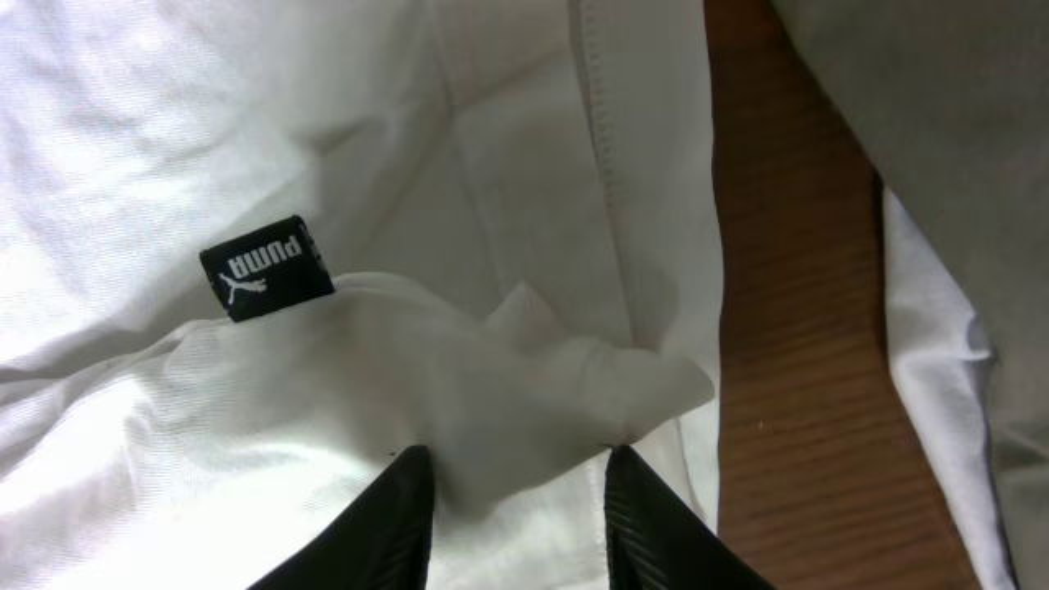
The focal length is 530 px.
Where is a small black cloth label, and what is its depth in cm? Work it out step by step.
Pixel: (267, 272)
Edge pixels: (215, 292), (317, 252)
Span in the image = sqrt((317 - 215)**2 + (292 - 252)**2) = 110 px
True span ~ 2.3 cm
Depth = focal length * true span / span in the image = 530 * 2.3 / 110 = 11.1 cm
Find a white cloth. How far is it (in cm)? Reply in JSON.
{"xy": [941, 351], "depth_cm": 11.3}
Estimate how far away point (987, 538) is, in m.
0.132
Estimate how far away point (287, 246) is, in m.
0.105
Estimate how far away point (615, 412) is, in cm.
11.3
